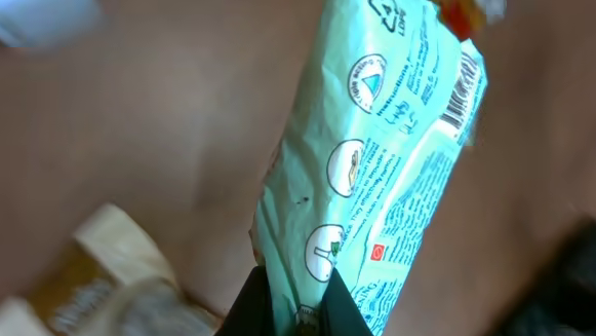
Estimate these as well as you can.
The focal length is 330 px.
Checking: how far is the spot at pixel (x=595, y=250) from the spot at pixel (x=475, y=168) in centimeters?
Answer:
23.4
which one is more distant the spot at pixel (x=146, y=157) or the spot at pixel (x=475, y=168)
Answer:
spot at pixel (x=475, y=168)
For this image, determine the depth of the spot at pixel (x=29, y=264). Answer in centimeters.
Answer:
30.5
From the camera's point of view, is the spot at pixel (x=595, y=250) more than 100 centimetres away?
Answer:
No.
